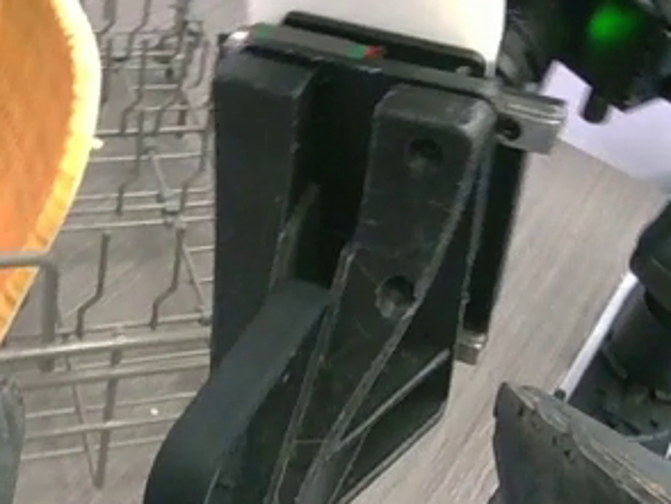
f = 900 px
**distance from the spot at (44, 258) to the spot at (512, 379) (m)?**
Close to 0.390m.

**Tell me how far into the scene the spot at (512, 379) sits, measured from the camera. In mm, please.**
Roughly 623mm.

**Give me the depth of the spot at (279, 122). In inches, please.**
Maybe 7.6in.

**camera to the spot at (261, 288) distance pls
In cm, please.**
I'd estimate 20.8cm.

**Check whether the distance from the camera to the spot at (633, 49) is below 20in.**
Yes.

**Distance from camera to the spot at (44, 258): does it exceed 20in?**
No.

